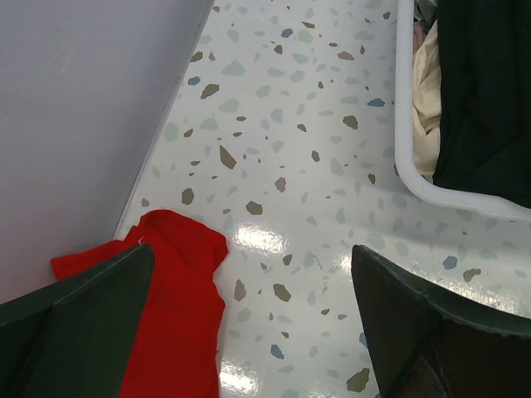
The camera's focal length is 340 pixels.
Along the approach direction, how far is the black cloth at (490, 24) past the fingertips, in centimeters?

18.4

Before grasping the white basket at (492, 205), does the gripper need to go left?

no

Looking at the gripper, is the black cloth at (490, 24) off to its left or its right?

right

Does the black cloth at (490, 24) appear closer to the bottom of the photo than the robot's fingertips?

no

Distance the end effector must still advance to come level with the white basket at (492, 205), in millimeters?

77

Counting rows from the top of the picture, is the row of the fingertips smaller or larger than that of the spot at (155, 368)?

smaller

